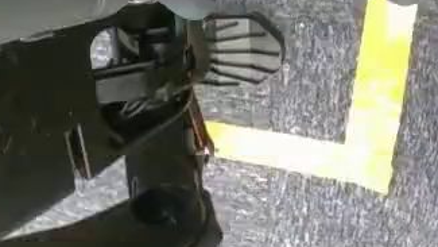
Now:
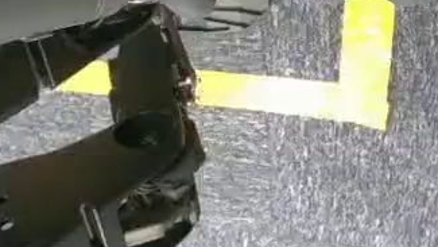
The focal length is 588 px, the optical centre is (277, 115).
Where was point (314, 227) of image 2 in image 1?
out of view
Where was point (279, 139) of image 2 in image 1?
[279, 194]
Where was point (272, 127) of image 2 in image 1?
[274, 182]
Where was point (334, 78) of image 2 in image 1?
[340, 139]
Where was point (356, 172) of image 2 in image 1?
[354, 231]
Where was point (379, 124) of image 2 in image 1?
[381, 187]
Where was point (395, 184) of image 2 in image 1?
[392, 246]
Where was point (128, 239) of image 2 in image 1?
out of view
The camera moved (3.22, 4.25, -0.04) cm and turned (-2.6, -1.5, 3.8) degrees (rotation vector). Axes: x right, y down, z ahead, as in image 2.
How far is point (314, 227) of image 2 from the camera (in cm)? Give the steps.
In image 1: out of view, so can't triangulate
Depth by eye ≈ 103.0 cm
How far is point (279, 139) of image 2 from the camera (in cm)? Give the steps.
In image 1: (279, 194)
Lens distortion: small
Without the rotation = (279, 194) rotated by (2.6, 1.5, -3.8) degrees = (299, 166)
Shift in y = 166 − 139 = 27 px
Pixels from centre = 166 − 115 = 51 px
Depth = (focal length × move down − pixels from centre × move ahead) ÷ shift = (588 × 4.25 − 51 × (-0.04)) ÷ 27 = (2499 − (-2.04)) ÷ 27 = 2501.04 ÷ 27 = 92.6 cm
